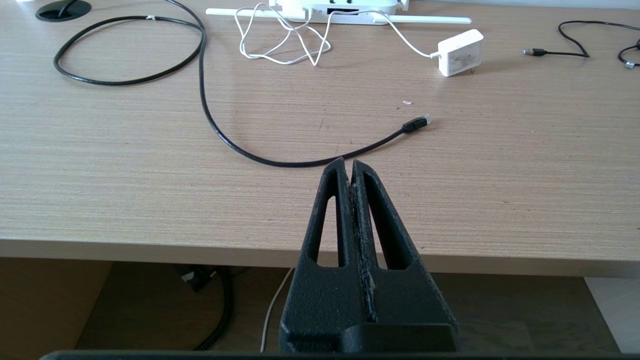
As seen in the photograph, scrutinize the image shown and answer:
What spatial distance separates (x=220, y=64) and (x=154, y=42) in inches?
5.62

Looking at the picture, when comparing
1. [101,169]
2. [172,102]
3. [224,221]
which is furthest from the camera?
[172,102]

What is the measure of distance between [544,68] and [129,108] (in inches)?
25.21

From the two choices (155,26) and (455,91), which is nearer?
(455,91)

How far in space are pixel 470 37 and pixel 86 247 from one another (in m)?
0.561

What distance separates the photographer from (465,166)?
0.395 meters

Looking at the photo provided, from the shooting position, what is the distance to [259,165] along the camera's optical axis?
39.1cm

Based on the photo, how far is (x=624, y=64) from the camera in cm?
53.0

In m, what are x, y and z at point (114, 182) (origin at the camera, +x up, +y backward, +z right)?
(0.002, -0.374, -0.237)

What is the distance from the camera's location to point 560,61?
0.538 meters

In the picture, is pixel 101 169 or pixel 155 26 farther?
pixel 155 26

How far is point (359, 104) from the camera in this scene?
0.465m

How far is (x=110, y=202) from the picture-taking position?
357 millimetres

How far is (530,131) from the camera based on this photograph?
434 mm

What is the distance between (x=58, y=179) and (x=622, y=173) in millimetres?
670

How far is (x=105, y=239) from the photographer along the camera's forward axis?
329mm

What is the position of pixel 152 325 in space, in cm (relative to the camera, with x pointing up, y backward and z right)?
(-41.0, -93.6, -48.4)

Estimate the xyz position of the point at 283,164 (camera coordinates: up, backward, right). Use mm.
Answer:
(23, -381, -43)

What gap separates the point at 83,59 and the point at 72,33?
0.098m

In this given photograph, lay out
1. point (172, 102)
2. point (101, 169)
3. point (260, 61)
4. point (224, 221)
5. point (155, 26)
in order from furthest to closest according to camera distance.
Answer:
point (155, 26)
point (260, 61)
point (172, 102)
point (101, 169)
point (224, 221)

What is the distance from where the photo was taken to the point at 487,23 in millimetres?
608

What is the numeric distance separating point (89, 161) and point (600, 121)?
67.5cm

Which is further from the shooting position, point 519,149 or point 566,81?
point 566,81
